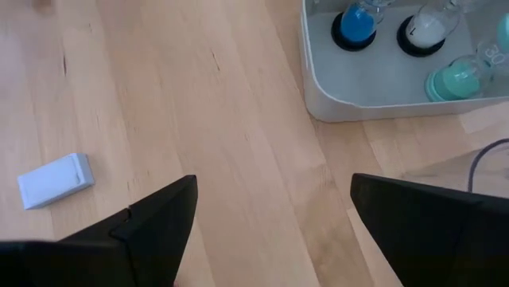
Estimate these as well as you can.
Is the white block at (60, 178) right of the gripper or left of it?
I'd say left.
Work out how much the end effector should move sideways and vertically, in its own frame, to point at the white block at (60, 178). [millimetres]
The gripper should go 200 mm to the left and 64 mm down.
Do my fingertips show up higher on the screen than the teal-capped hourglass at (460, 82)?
No.
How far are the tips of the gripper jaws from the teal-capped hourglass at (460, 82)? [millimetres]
Estimated at 228 mm.
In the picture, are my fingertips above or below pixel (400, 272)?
The fingertips appear above pixel (400, 272) in the picture.
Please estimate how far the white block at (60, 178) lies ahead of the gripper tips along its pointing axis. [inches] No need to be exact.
5 in in the pointing direction.
